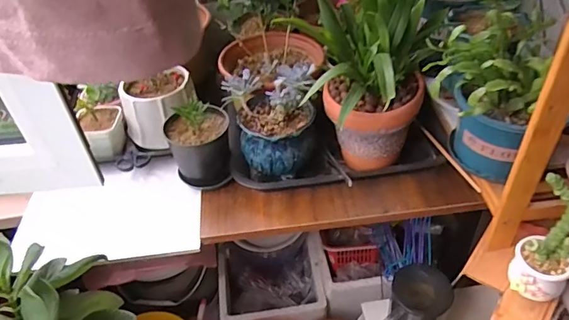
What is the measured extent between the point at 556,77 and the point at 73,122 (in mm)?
539

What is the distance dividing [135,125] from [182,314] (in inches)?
28.63

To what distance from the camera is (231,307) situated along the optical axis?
53.34 inches

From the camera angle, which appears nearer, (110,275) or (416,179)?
(416,179)

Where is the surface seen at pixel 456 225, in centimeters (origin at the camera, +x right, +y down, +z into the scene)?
(53.2, 20.4, 140.4)

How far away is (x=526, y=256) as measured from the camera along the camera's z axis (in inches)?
22.49

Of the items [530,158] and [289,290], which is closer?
[530,158]

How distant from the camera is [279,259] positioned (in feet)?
4.614

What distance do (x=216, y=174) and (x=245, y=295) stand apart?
700 millimetres

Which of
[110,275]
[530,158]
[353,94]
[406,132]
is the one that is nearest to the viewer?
[530,158]

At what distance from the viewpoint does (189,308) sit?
4.447 ft

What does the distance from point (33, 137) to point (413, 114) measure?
507mm

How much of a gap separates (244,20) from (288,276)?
793mm

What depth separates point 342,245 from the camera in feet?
4.442

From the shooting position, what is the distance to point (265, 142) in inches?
27.64

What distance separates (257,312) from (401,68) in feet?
2.981

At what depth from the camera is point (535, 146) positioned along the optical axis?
51.9 centimetres

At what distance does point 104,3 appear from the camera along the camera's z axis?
13.7cm

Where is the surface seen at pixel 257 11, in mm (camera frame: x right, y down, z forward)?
(-46, -251, 766)

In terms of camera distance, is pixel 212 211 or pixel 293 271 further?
pixel 293 271

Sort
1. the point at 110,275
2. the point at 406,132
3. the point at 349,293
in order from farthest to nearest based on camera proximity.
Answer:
the point at 349,293, the point at 110,275, the point at 406,132

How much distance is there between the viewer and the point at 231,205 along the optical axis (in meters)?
0.752

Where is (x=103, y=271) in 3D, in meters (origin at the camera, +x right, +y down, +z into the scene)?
(-0.448, 0.277, 1.122)
